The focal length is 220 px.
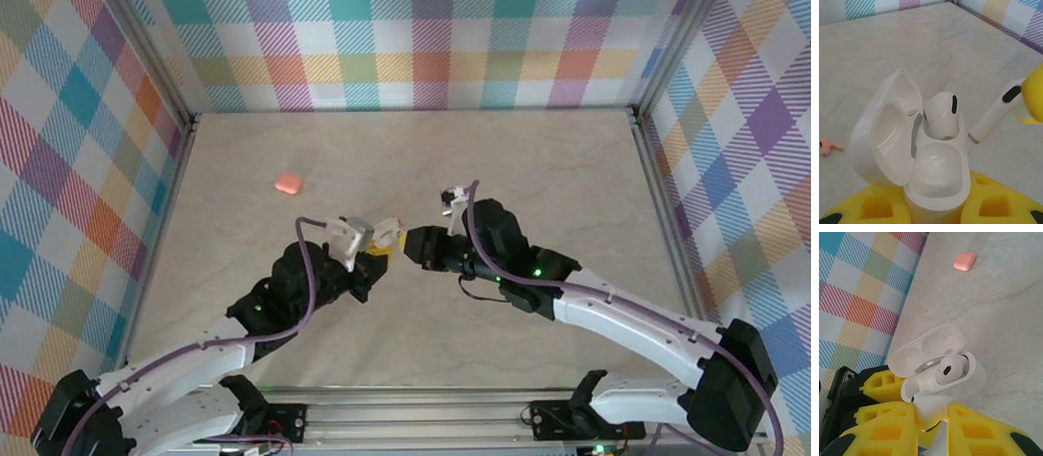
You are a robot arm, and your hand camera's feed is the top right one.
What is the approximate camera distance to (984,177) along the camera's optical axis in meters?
0.080

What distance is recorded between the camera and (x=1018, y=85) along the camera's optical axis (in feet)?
0.264

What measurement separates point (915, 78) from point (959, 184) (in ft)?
1.296

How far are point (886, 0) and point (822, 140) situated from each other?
492 mm

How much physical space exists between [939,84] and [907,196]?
1.292 feet

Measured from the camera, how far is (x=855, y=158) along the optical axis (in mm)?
59

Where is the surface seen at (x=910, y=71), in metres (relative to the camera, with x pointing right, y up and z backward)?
(-0.042, 0.085, -0.465)

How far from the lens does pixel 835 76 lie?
41.6 centimetres

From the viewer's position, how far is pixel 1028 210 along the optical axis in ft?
0.201

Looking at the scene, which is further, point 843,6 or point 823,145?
point 843,6

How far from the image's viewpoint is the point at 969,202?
6.5 centimetres

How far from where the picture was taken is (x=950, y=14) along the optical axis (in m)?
0.707

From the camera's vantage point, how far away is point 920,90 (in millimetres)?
428

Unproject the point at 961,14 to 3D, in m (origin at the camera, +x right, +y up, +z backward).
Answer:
(0.101, 0.322, -0.721)

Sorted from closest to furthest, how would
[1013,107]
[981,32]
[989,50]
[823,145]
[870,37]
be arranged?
[1013,107], [823,145], [870,37], [989,50], [981,32]

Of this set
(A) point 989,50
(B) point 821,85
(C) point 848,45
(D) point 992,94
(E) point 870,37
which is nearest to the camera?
(B) point 821,85

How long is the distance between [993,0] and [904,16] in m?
0.321

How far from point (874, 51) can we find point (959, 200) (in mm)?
478

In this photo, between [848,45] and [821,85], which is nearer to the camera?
[821,85]

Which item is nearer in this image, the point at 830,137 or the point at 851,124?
the point at 830,137

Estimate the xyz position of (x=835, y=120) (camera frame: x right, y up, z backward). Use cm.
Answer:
(-14.8, -1.3, -34.9)

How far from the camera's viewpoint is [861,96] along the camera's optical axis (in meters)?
0.393

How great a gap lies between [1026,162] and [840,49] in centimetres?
42.6
